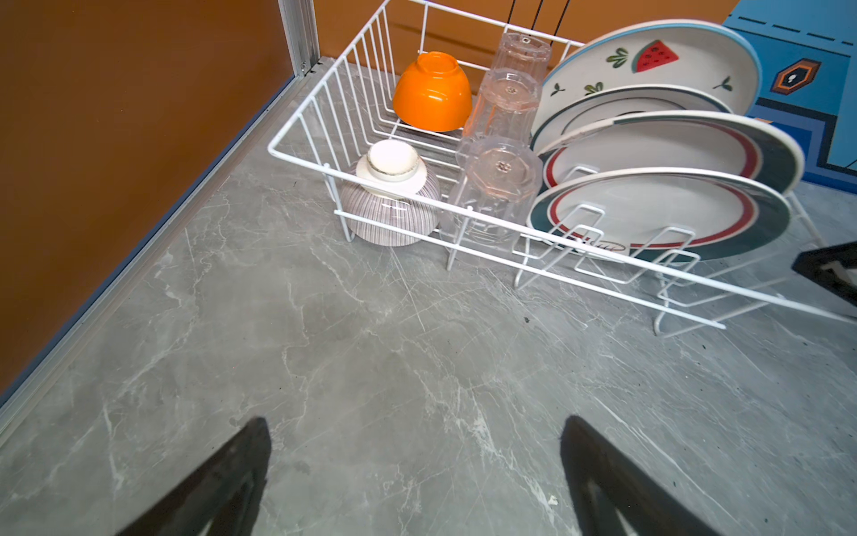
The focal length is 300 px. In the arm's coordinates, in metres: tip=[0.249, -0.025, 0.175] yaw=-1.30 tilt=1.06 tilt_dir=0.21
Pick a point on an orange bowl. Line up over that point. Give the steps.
Orange bowl: pixel (433, 101)
Where the gripper would land: (389, 461)
Gap right in the picture: about 0.033 m
Gap up in the picture: about 0.340 m
Picture right, in the arm's axes = (cos(yaw), sin(yaw)) = (cos(-1.30), sin(-1.30)) = (0.267, -0.964)
Picture up, in the arm's axes = (-sin(yaw), cos(yaw)) = (0.964, 0.267)
Move = gap right * picture right + gap up * picture up = 0.033 * (0.267, -0.964) + 0.340 * (0.964, 0.267) = (0.337, 0.059) m
New position = tip + move = (0.249, -0.025) + (0.337, 0.059) = (0.586, 0.034) m
Distance to move = sqrt(0.337^2 + 0.059^2) = 0.342 m
Lined up before the move (within 0.02 m)? 0.342 >= 0.02, so no
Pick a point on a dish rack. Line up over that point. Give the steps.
Dish rack: pixel (638, 283)
Where the gripper would land: (389, 461)
Gap right in the picture: about 0.277 m
Gap up in the picture: about 0.160 m
Picture right, in the arm's axes = (cos(yaw), sin(yaw)) = (cos(-1.30), sin(-1.30)) = (0.267, -0.964)
Picture up, in the arm's axes = (-sin(yaw), cos(yaw)) = (0.964, 0.267)
Move = gap right * picture right + gap up * picture up = 0.277 * (0.267, -0.964) + 0.160 * (0.964, 0.267) = (0.228, -0.224) m
New position = tip + move = (0.249, -0.025) + (0.228, -0.224) = (0.477, -0.249) m
Distance to move = sqrt(0.228^2 + (-0.224)^2) = 0.320 m
Lined up before the move (within 0.02 m)? 0.320 >= 0.02, so no
